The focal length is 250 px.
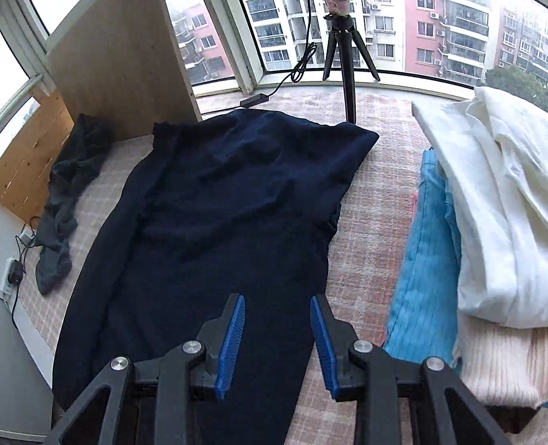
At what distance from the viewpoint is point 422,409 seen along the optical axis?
0.047m

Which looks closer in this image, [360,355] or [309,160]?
[360,355]

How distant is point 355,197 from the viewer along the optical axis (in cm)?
29.8

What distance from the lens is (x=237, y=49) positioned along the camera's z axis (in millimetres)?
427

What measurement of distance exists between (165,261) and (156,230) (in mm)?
63

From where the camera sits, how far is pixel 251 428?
17.1 cm

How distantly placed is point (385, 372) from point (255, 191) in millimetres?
295

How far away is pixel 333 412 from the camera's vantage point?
17.6 centimetres

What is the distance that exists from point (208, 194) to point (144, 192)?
0.421ft

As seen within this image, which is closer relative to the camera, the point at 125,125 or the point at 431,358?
the point at 431,358

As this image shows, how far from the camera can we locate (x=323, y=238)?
0.910 feet

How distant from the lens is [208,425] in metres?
0.180

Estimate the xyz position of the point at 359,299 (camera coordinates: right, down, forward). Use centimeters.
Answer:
(8.6, 7.7, 23.1)

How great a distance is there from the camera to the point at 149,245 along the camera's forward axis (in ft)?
1.081

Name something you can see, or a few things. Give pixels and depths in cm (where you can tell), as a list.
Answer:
- pink-and-white checked tablecloth (373, 225): 27.1 cm
- window (457, 23)
- black tripod (347, 52): 29.4 cm
- cream ribbed knit (510, 362)
- crumpled grey-green garment (63, 201)

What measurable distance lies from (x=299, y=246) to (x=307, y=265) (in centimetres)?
2.5

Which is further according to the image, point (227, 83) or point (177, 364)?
point (227, 83)

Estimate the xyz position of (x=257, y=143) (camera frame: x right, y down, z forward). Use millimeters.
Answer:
(-26, -125, 379)
